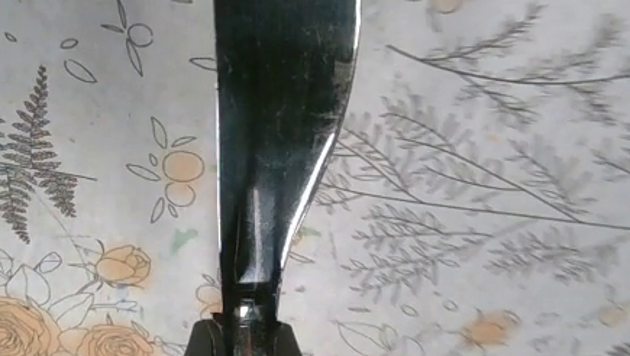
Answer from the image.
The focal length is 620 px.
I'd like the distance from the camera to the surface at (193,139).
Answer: 19.1 cm
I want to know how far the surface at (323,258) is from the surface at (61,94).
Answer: 10.0 cm
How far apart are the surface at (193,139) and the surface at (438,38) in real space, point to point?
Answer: 7.7 cm
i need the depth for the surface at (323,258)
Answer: 21.7 cm
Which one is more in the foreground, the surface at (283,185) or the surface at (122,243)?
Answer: The surface at (283,185)
